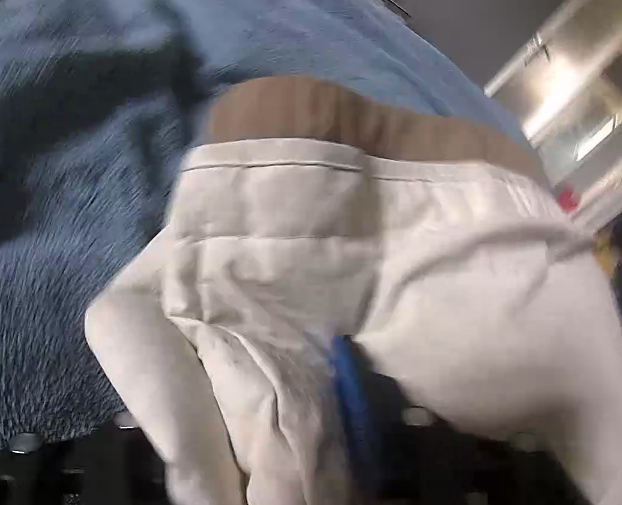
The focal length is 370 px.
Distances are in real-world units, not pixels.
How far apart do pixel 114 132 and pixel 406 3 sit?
1838 mm

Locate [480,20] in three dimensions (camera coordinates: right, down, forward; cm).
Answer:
(88.8, -116.9, 146.3)

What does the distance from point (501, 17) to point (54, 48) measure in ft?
6.679

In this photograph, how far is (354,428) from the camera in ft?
0.288

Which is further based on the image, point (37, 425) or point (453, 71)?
point (453, 71)

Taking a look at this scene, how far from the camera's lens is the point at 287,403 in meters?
0.085

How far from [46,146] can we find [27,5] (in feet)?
0.377

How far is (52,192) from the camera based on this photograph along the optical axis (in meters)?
0.117

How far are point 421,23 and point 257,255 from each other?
1.928 m

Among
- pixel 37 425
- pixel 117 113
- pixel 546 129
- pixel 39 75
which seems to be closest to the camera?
pixel 37 425

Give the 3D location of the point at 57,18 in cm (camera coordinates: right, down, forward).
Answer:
(-13.4, -13.1, 13.6)

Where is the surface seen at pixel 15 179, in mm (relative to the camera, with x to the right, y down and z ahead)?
(-110, -29, 105)

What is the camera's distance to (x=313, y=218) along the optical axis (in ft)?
0.386

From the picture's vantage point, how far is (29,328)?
89 mm

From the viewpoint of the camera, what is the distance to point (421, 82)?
44.7 cm

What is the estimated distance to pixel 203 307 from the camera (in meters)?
0.105

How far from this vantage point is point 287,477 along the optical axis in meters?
0.074

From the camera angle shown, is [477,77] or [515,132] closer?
[515,132]

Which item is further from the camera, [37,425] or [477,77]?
[477,77]

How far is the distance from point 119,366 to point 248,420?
0.113 feet

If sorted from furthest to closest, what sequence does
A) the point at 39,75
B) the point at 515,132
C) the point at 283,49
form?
the point at 515,132 > the point at 283,49 > the point at 39,75

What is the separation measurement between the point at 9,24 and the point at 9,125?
8.1 cm

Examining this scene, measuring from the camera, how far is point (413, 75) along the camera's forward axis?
44.4cm
